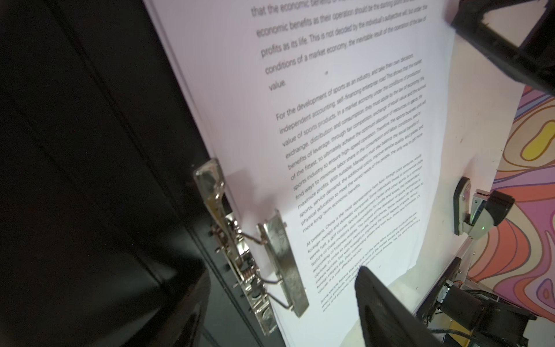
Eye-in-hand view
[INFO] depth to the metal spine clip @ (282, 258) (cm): 8.9
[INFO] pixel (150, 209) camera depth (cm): 7.4
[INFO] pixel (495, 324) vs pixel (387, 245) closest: pixel (387, 245)
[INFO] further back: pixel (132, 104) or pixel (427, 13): pixel (427, 13)
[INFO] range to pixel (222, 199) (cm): 8.9
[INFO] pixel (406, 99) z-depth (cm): 15.3
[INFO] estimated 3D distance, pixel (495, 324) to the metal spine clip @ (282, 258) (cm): 52.4
